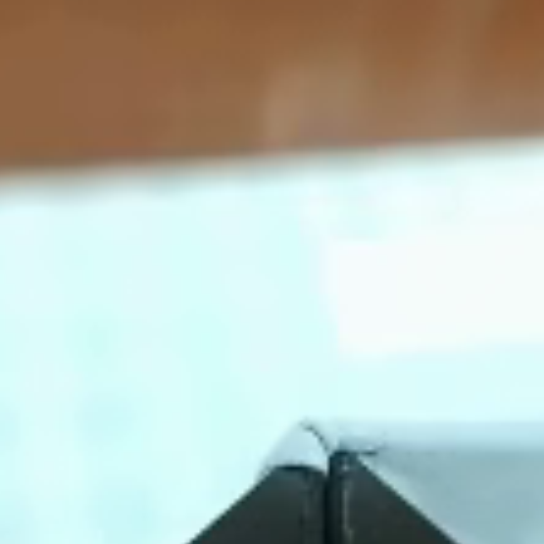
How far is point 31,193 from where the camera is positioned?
91.3 cm

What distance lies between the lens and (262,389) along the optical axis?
0.814m

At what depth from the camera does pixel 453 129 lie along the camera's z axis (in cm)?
100.3

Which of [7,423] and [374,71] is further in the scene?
[374,71]

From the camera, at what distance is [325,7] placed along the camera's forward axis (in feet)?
3.363

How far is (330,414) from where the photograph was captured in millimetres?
807

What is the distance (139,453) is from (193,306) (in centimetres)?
13.0

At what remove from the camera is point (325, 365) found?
834mm

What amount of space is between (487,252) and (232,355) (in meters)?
0.229

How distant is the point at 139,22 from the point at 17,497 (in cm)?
43.8

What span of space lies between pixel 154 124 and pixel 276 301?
0.645 ft

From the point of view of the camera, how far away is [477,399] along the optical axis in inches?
32.51

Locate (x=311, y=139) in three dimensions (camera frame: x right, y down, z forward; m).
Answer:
(0.033, -0.109, 0.977)

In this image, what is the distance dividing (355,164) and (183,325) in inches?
8.69

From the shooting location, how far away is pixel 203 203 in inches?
36.36

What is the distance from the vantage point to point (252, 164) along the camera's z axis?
0.956 meters

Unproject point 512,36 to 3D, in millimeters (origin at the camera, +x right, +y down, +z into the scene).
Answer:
(212, -208, 1038)

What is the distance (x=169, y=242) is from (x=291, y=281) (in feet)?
0.319

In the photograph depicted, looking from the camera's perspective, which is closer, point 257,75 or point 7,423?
point 7,423

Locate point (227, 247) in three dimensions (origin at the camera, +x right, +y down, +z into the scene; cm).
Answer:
(-3.3, -1.8, 89.7)
